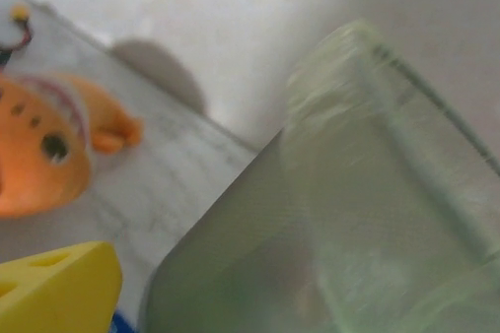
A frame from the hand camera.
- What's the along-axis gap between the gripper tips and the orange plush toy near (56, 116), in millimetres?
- 192 mm.
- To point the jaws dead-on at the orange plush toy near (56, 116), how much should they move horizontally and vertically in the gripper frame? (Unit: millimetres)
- Left by 196 mm / down by 53 mm.
